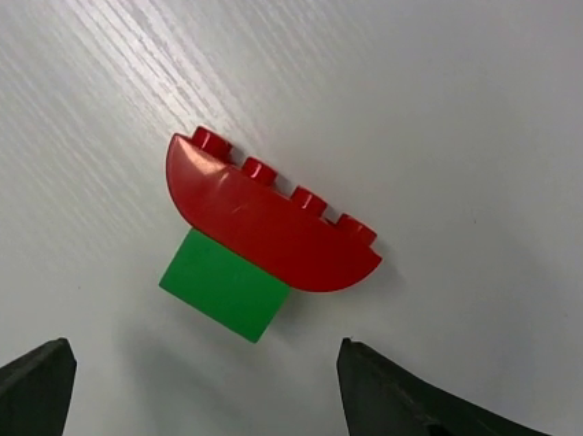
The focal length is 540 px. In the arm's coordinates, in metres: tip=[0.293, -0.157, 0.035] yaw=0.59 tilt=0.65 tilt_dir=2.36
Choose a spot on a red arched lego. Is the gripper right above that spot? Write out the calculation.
Red arched lego: at (265, 221)
Spot straight below the gripper: (223, 321)
Gap right in the image ≈ 0.016 m
Gap up in the image ≈ 0.037 m
Image right, in the arm's axes = (cos(yaw), sin(yaw)) = (cos(0.59), sin(0.59)) = (0.831, 0.556)
Image up, in the arm's axes = (-sin(yaw), cos(yaw)) = (-0.556, 0.831)
Move = gap right × image right + gap up × image up = 0.016 × (0.831, 0.556) + 0.037 × (-0.556, 0.831) = (-0.007, 0.040) m
Target = tip + move = (0.293, -0.157) + (-0.007, 0.040) = (0.286, -0.117) m
Length of the move = √((-0.007)² + 0.040²) = 0.041 m
Lined up (within 0.02 m)? 0.041 ≥ 0.02, so no
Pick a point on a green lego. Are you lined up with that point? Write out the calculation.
Green lego: at (227, 284)
Spot straight below the gripper: (223, 321)
Gap right in the image ≈ 0.006 m
Gap up in the image ≈ 0.020 m
Image right, in the arm's axes = (cos(yaw), sin(yaw)) = (cos(0.59), sin(0.59)) = (0.831, 0.556)
Image up, in the arm's axes = (-sin(yaw), cos(yaw)) = (-0.556, 0.831)
Move = gap right × image right + gap up × image up = 0.006 × (0.831, 0.556) + 0.020 × (-0.556, 0.831) = (-0.006, 0.020) m
Target = tip + move = (0.293, -0.157) + (-0.006, 0.020) = (0.287, -0.137) m
Length of the move = √((-0.006)² + 0.020²) = 0.021 m
Lined up (within 0.02 m)? 0.021 ≥ 0.02, so no
